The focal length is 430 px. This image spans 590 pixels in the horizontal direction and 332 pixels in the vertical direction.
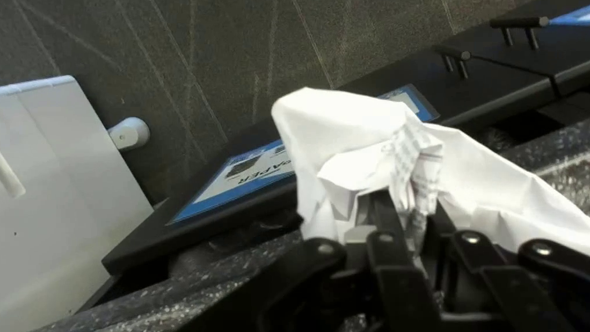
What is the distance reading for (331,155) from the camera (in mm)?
173

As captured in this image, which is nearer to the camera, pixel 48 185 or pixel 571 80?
pixel 571 80

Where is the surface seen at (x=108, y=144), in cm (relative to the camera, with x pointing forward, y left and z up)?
(107.9, 45.5, 5.2)

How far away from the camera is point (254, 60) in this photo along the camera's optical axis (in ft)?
3.376

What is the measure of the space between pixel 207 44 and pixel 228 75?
85 mm

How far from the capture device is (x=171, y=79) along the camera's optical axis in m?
1.075

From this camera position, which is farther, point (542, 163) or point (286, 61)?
point (286, 61)

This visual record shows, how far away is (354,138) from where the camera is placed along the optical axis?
171 mm

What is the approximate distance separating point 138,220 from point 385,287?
105.4 cm

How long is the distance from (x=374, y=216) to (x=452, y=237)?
3.0cm

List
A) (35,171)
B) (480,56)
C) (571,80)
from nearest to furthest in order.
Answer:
(571,80), (480,56), (35,171)

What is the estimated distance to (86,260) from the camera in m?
0.866

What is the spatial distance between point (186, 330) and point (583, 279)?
96 mm

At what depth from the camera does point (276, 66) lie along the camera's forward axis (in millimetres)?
1026

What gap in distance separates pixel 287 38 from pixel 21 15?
25.64 inches

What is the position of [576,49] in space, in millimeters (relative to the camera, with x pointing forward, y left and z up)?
(369, -257, 106)

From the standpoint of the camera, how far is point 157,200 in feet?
3.880

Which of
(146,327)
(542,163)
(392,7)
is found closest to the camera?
(542,163)

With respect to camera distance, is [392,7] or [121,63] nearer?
[392,7]

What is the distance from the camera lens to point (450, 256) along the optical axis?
0.125m

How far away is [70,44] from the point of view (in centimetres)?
108.7

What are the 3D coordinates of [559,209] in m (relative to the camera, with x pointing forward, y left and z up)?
(0.148, -0.096, -0.016)

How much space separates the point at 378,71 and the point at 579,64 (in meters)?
0.565
